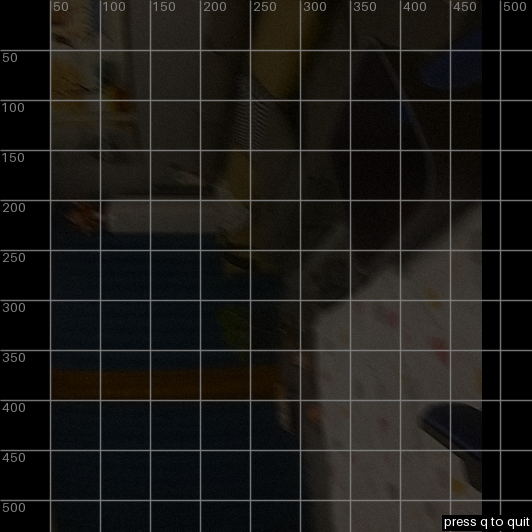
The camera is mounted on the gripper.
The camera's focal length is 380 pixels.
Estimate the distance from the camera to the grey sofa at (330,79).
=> 1.41 metres.
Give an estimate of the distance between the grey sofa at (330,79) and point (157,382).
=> 2.81 metres.
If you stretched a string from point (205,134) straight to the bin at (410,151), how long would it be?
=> 2.29 metres.
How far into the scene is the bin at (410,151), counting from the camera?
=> 0.55 metres.
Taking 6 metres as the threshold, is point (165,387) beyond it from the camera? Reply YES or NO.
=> NO.
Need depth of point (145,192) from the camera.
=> 3.63 metres.
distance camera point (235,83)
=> 2.10 metres.
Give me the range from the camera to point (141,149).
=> 3.01 metres.
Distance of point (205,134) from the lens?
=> 2.61 metres.
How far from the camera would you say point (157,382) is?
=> 3.21 metres.
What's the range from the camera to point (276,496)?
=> 2.98 metres.
